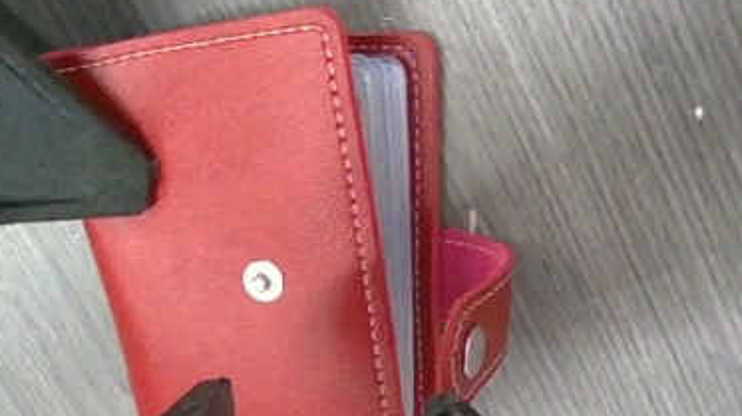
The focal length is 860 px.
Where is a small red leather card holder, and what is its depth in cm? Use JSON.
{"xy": [291, 239], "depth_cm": 17.2}
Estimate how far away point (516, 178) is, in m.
0.18
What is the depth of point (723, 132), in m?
0.16
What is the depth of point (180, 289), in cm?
18.7
